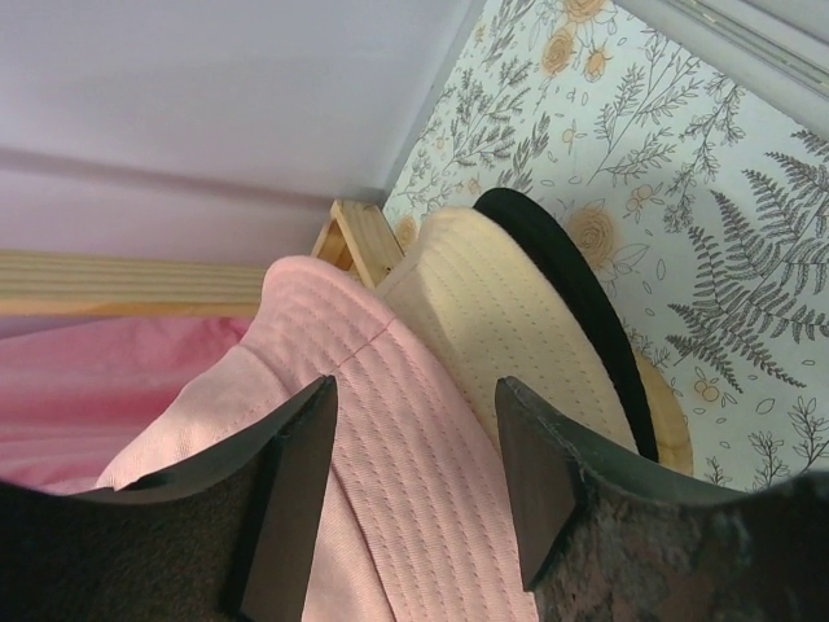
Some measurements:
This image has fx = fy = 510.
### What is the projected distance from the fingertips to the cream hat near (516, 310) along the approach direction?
Around 3.3 centimetres forward.

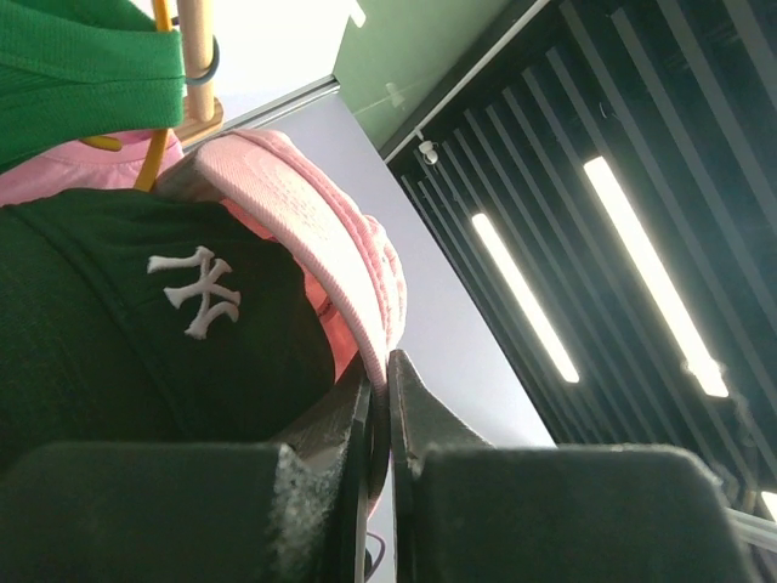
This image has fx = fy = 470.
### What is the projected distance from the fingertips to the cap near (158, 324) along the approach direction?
Around 0.6 centimetres forward.

